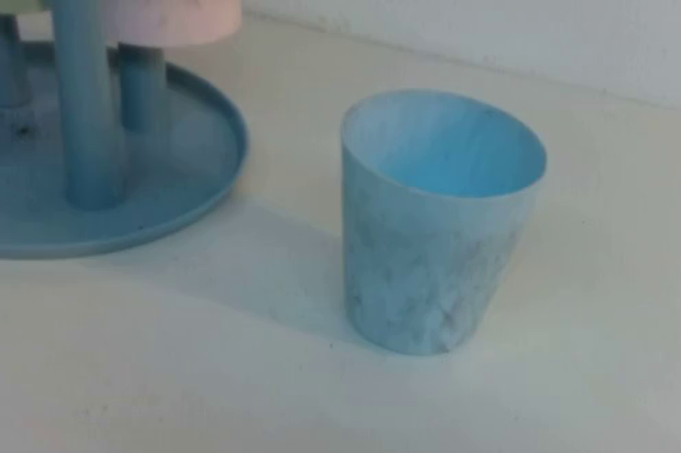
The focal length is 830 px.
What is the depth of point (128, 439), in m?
0.298
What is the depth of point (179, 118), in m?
0.451
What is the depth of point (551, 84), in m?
0.580
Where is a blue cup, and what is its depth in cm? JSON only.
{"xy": [444, 170], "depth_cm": 36.4}
